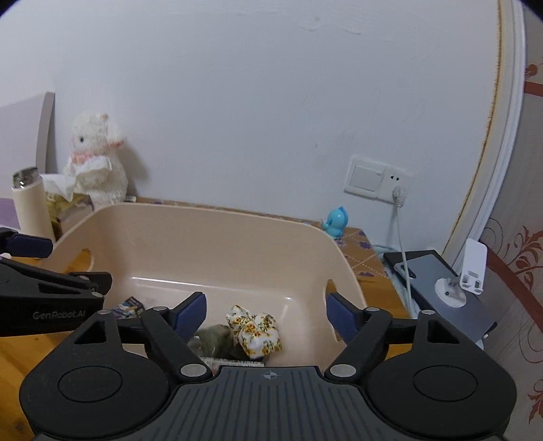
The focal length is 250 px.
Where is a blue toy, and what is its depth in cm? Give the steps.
Location: (336, 222)
Opposite edges: (328, 215), (345, 228)
Apparent size = √((345 − 328)² + (228 − 215)²) = 21 px
True size ≈ 4.5 cm
Distance = focal length × true size / apparent size = 250 × 4.5 / 21 = 53.6 cm
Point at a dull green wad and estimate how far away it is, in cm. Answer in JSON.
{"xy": [214, 336], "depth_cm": 23.9}
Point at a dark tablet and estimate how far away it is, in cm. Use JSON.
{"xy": [435, 287], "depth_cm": 49.3}
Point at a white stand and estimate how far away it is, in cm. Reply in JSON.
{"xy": [470, 274], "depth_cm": 40.6}
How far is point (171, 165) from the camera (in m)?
0.536
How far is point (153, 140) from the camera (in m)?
0.503
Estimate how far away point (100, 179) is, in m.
0.424
